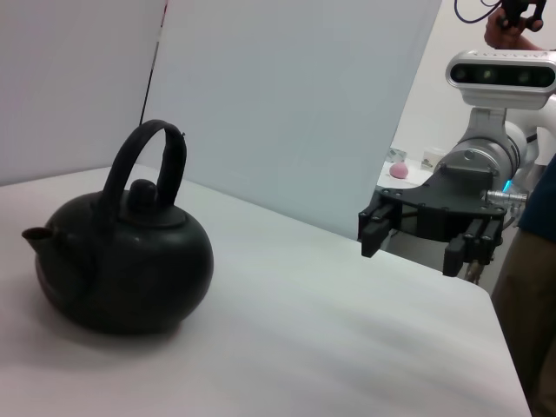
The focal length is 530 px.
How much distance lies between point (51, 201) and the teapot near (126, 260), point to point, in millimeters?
303

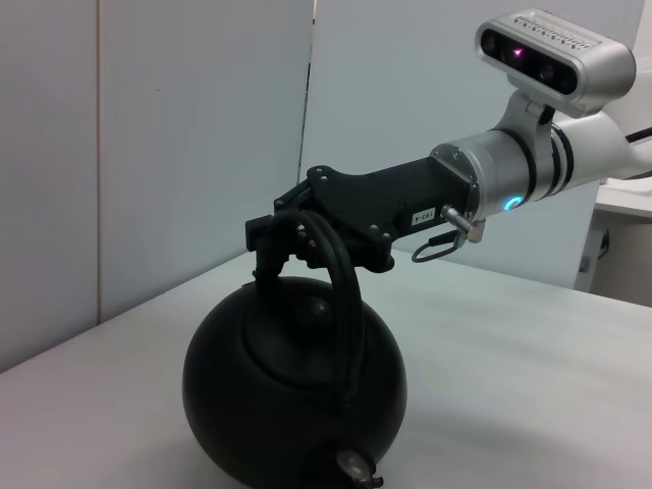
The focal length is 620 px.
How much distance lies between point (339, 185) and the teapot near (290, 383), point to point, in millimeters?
119

